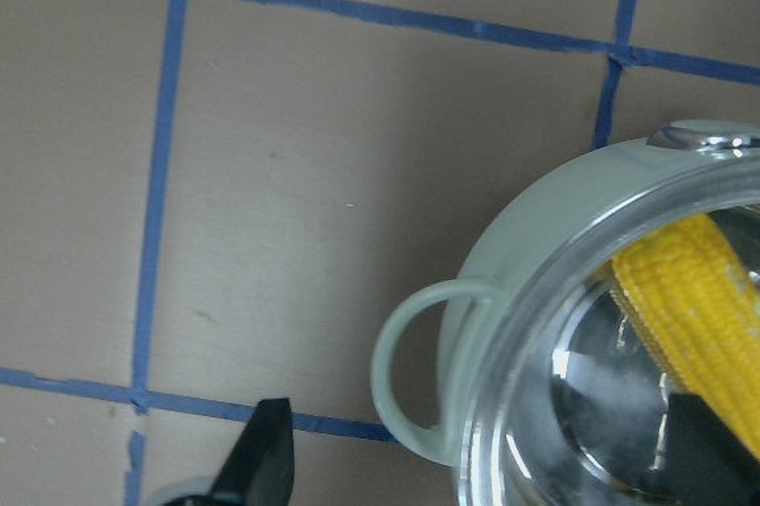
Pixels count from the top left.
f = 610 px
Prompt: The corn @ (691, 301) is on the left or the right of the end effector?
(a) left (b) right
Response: b

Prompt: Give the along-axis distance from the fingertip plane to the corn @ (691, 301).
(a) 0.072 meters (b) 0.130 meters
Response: b

